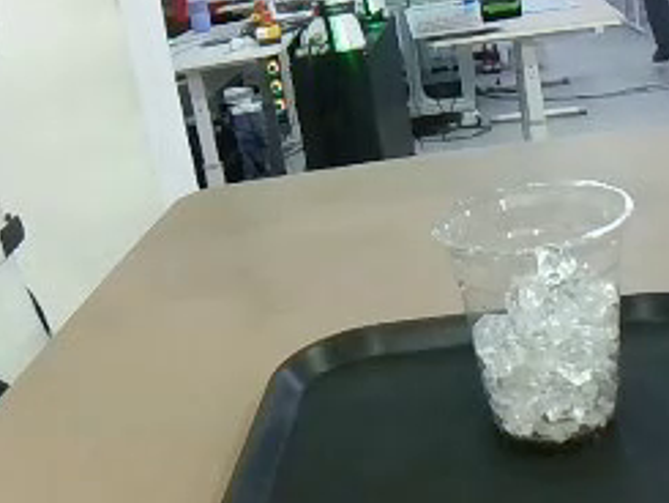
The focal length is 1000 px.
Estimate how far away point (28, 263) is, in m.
1.976
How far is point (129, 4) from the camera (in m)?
1.856
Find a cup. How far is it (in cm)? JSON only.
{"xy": [533, 247], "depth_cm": 40.7}
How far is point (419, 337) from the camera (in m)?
0.557
